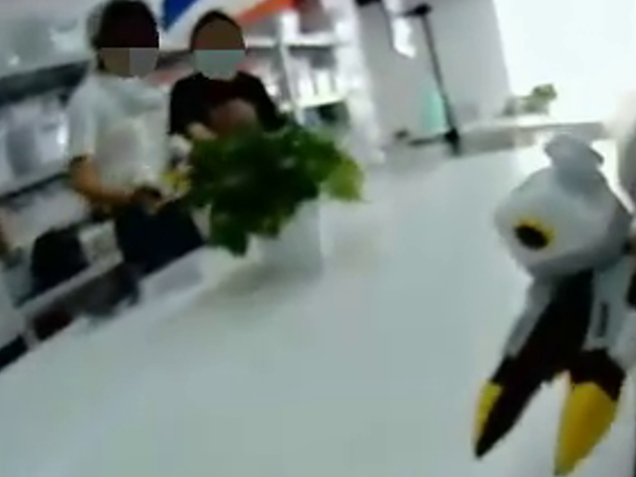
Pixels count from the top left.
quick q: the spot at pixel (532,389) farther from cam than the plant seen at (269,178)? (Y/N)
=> N
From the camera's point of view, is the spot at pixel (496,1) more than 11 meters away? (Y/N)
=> N
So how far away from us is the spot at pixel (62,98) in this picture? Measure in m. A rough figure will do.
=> approximately 2.61 meters
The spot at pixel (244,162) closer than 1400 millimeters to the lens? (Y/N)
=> Y
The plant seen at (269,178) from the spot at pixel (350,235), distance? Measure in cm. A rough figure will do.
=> approximately 31 centimeters
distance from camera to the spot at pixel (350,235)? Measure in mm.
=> approximately 1111 millimeters
